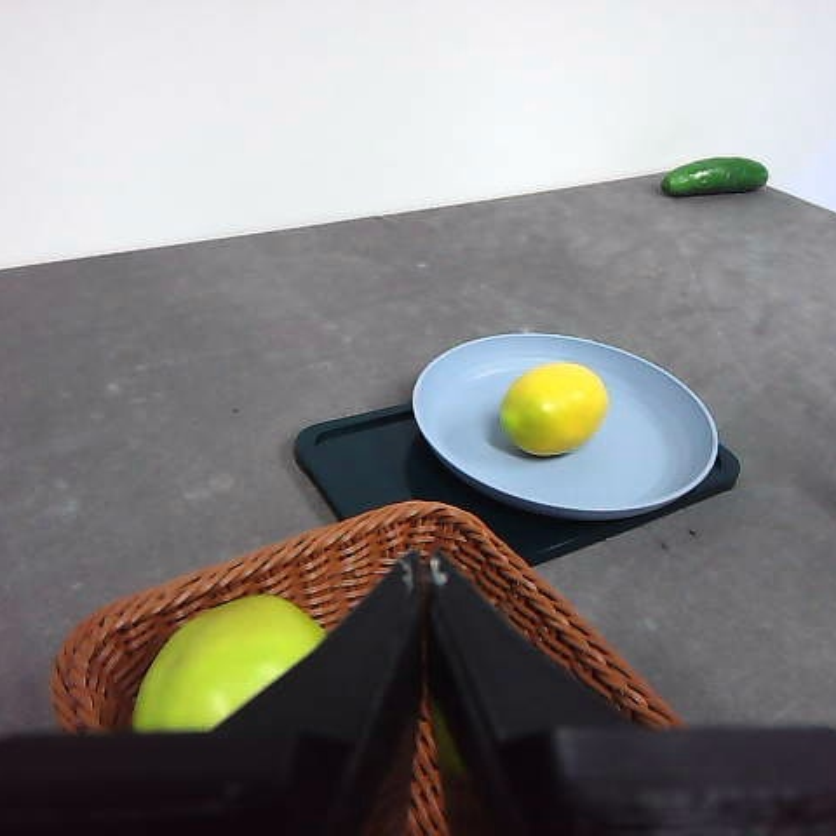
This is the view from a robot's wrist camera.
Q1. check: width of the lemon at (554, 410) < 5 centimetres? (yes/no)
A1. No.

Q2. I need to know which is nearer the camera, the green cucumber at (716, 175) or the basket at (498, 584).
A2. The basket.

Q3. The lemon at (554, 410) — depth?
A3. 0.493 metres.

